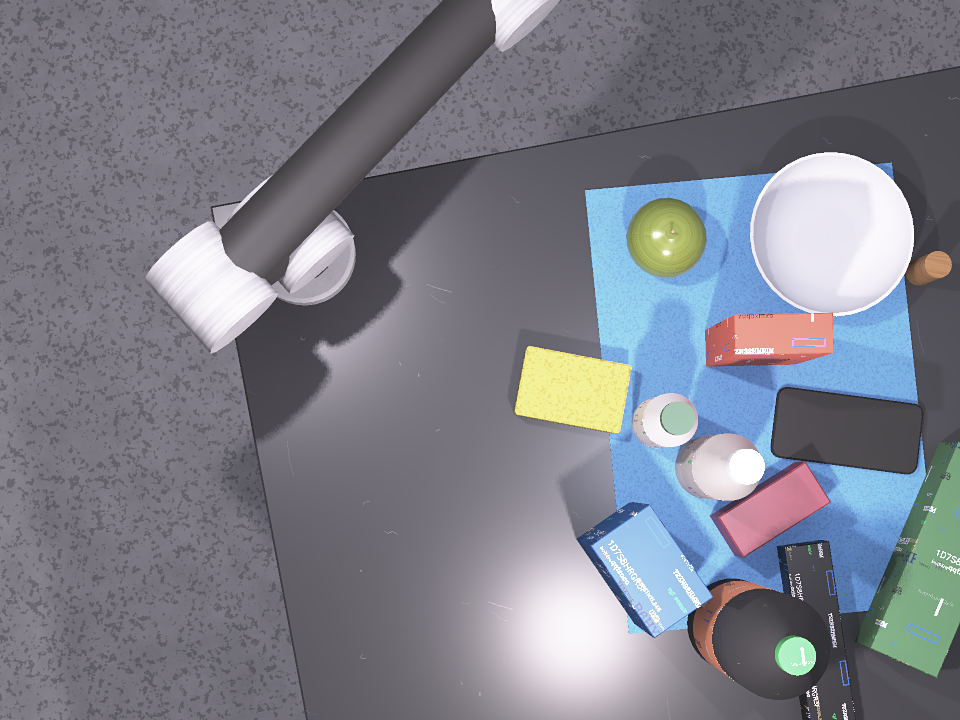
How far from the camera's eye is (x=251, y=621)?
7.793ft

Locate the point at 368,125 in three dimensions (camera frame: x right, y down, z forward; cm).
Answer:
(-9.4, -19.8, 154.2)

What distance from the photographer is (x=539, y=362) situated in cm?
174.1

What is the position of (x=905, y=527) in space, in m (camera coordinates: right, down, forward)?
(0.411, 0.162, 1.764)

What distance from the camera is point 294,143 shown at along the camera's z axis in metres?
2.42

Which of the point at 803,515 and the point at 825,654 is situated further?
the point at 803,515

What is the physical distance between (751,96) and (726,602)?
1.01m

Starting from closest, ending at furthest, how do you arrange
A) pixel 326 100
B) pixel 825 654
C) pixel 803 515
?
pixel 825 654 < pixel 803 515 < pixel 326 100

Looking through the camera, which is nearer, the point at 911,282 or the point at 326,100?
the point at 911,282

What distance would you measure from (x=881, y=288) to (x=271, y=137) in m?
0.96

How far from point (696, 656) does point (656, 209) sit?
1.414ft

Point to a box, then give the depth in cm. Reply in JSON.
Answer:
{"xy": [922, 575], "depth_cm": 170.4}

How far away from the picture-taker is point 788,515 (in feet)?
5.63

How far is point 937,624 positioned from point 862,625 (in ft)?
0.27

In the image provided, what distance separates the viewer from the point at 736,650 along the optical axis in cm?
151.6

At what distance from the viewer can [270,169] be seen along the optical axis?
2413 mm

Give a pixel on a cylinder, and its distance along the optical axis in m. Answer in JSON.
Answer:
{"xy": [928, 268], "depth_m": 1.720}

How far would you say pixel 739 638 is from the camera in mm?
1514

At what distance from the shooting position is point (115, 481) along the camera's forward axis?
7.815ft
